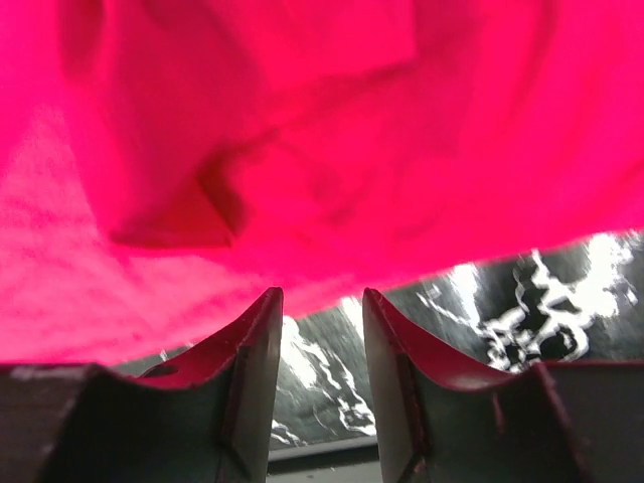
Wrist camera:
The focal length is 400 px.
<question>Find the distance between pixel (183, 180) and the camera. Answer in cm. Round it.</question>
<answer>14 centimetres.</answer>
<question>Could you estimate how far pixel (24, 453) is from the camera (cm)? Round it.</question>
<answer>3 centimetres.</answer>
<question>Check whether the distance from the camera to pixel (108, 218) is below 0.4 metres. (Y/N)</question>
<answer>Y.</answer>
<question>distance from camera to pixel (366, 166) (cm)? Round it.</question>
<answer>14 centimetres.</answer>
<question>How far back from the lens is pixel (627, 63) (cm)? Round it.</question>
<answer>11 centimetres.</answer>
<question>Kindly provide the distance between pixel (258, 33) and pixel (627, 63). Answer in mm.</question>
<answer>104 millimetres.</answer>
